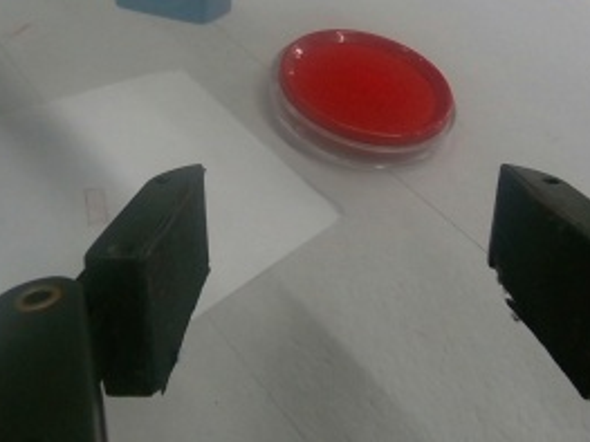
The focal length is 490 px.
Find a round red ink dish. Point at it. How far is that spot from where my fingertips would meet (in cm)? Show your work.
Where the fingertips would meet: at (345, 200), depth ≈ 11.2 cm
Round red ink dish: at (364, 102), depth ≈ 19.7 cm
Ahead = object depth - fingertip depth = 19.7 - 11.2 = 8.5 cm
Right of the fingertips ≈ 1.5 cm
Down from the fingertips ≈ -3.5 cm
Total distance = √(ahead² + right² + down²) = √(8.5² + 1.5² + (-3.5)²) = 9.3 cm
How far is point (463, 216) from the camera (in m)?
0.18
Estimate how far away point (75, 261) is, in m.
0.14
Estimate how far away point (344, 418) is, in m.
0.12
